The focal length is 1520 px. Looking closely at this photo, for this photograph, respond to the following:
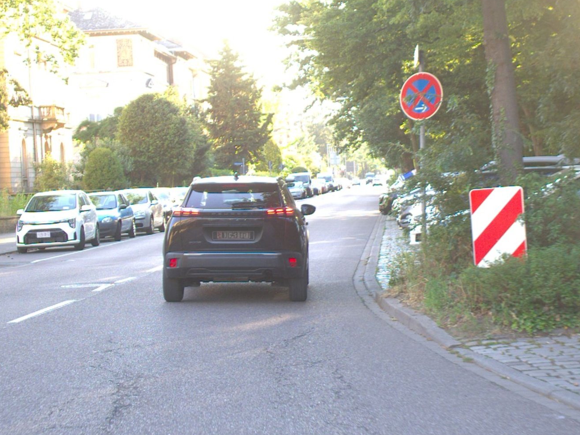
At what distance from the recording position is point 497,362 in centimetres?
1262

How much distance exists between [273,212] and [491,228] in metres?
3.74

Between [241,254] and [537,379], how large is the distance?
6.36 m

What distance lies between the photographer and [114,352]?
13557 mm

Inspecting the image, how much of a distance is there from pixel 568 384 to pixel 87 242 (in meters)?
26.5

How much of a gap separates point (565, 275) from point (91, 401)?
5439mm

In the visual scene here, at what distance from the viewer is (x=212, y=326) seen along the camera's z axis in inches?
629

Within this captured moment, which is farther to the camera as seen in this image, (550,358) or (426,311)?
(426,311)

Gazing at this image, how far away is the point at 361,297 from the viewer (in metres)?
20.0

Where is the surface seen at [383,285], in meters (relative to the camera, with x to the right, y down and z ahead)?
(1.31, 0.95, 21.46)

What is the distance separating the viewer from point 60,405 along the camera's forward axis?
10.4m

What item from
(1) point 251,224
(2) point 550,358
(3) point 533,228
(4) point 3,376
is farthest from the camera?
(1) point 251,224

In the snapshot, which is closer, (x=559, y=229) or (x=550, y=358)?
(x=550, y=358)

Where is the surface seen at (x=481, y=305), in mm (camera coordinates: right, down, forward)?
(1836, 841, 14591)

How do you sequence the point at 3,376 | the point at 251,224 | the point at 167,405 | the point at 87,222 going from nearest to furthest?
the point at 167,405
the point at 3,376
the point at 251,224
the point at 87,222

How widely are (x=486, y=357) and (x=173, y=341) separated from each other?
304cm

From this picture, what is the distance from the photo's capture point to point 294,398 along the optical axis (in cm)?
1078

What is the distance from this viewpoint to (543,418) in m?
9.84

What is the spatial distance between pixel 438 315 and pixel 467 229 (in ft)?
5.00

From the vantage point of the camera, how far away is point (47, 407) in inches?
404

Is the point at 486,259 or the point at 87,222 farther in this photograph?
the point at 87,222

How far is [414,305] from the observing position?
16960 millimetres

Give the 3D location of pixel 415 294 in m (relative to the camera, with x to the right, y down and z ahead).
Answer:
(1.46, 0.90, 17.71)
